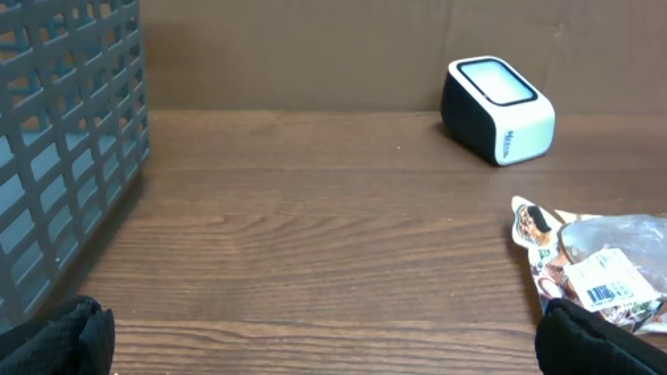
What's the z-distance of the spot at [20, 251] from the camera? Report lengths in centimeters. The spot at [20, 251] sits about 22.8 cm away.
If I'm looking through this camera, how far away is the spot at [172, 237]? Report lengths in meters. 0.376 m, roughly.
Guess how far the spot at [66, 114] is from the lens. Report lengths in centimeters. It's about 25.9 cm away.
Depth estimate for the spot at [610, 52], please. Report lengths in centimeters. 58.5 cm from the camera.
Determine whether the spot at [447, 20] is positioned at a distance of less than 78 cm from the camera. yes
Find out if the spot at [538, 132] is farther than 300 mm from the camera yes
